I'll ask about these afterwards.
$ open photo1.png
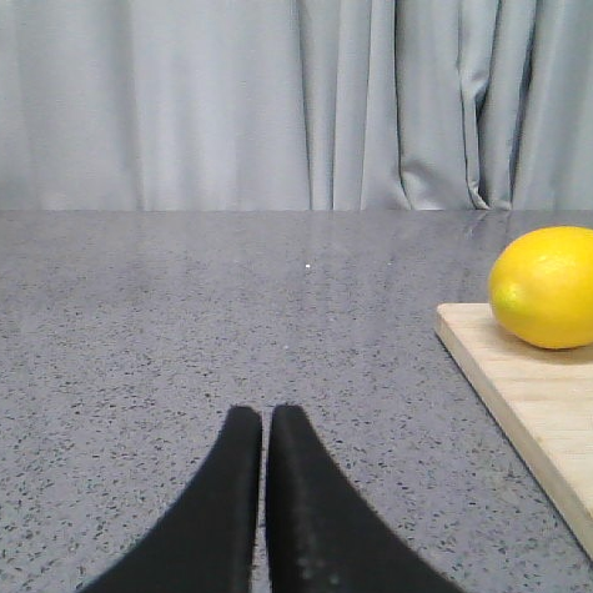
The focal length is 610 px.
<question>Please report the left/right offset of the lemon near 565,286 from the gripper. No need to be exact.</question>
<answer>6 inches to the right</answer>
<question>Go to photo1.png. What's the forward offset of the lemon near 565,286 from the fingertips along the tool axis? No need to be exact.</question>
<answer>7 inches</answer>
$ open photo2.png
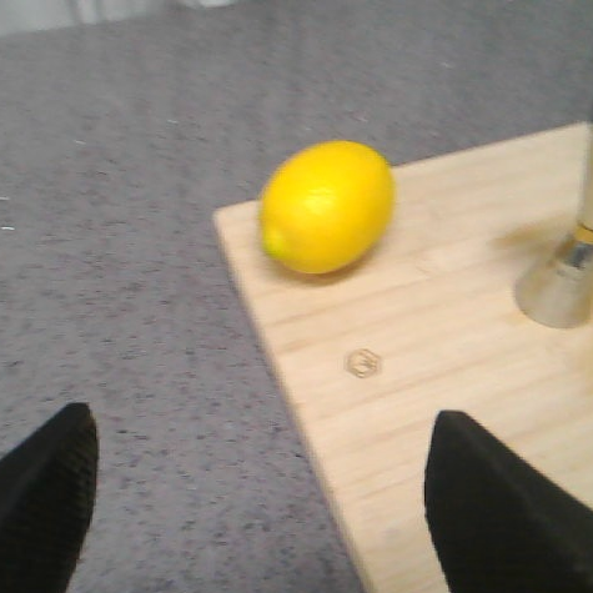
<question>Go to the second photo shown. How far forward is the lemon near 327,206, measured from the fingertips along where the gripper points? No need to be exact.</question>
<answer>8 inches</answer>
